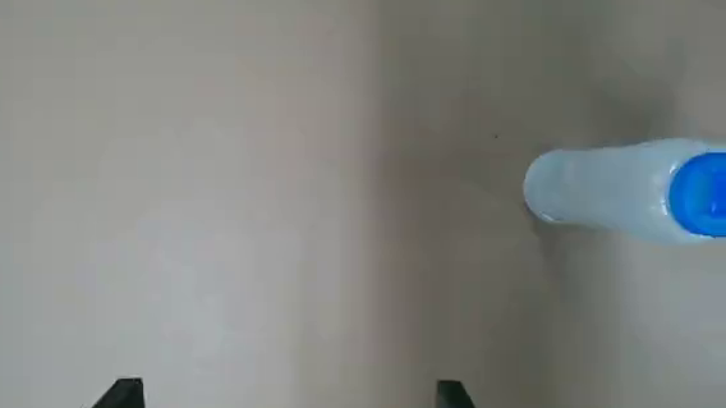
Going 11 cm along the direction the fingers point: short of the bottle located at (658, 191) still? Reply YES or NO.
YES
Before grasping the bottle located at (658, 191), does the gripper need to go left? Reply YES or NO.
NO
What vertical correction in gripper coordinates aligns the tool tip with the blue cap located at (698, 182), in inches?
up: 2.3
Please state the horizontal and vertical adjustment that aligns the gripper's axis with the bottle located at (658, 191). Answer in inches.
right: 10.3; up: 2.0
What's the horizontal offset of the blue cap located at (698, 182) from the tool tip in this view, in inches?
right: 10.8
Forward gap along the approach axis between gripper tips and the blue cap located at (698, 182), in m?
0.207
